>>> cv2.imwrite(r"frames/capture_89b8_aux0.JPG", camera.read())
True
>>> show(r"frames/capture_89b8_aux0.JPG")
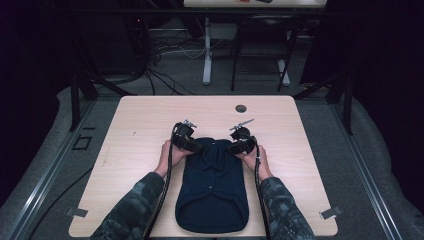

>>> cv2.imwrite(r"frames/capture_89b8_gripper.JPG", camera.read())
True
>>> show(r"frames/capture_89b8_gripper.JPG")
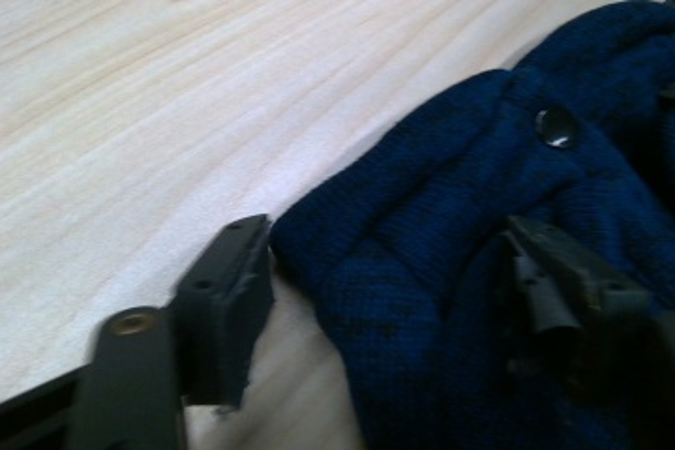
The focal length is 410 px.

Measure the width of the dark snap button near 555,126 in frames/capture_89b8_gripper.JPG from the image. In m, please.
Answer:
approximately 0.011 m
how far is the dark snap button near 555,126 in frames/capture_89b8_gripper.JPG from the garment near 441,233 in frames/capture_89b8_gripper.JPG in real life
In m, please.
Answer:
approximately 0.043 m
